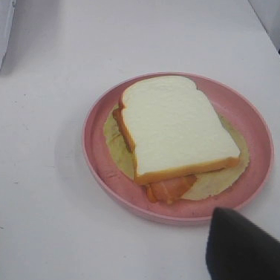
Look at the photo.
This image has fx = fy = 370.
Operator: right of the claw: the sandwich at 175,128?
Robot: yes
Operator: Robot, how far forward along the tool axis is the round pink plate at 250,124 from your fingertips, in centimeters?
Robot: 31 centimeters
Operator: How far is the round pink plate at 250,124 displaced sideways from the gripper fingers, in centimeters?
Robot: 18 centimeters right
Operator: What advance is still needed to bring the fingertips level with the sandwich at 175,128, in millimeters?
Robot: 268 millimeters
